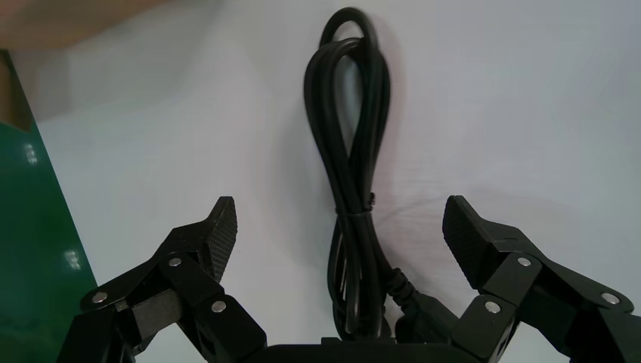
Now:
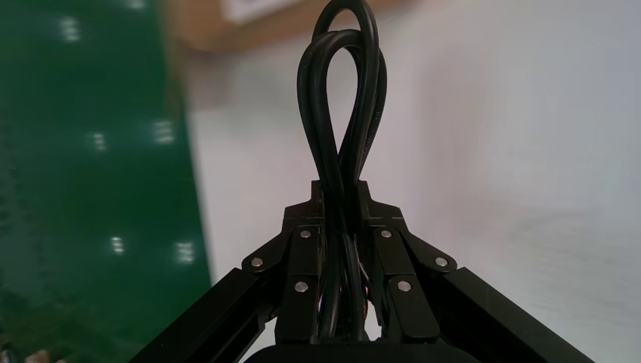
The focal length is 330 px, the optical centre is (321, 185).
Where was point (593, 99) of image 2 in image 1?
[435, 91]
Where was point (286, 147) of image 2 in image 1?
[161, 160]
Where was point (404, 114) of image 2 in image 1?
[265, 118]
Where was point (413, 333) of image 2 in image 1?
on the gripper
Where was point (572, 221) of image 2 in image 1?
[436, 217]
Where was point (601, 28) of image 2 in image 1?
[430, 17]
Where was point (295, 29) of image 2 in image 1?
[146, 33]
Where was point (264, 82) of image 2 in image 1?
[126, 92]
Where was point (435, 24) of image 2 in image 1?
[279, 20]
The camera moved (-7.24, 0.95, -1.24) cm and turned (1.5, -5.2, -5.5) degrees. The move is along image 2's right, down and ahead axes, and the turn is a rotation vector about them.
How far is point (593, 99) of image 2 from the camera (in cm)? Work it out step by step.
In image 1: (435, 91)
Lens distortion: small
With the camera's turn undone = (435, 91) rotated by (-1.5, 5.2, 5.5) degrees = (477, 110)
Shift in x = 477 − 593 = -116 px
Pixels from centre = 477 − 321 = 156 px
Depth = (focal length × move right − pixels from centre × move ahead) / shift = (330 × (-7.24) − 156 × (-1.24)) / (-116) = (-2389.2 − (-193.44)) / (-116) = -2195.76 / (-116) = 18.9 cm
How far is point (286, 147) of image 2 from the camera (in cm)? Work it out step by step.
In image 1: (161, 160)
Lens distortion: small
With the camera's turn undone = (161, 160) rotated by (-1.5, 5.2, 5.5) degrees = (199, 156)
Shift in x = 199 − 286 = -87 px
Pixels from centre = 199 − 321 = -122 px
Depth = (focal length × move right − pixels from centre × move ahead) / shift = (330 × (-7.24) − (-122) × (-1.24)) / (-87) = (-2389.2 − 151.28) / (-87) = -2540.48 / (-87) = 29.2 cm
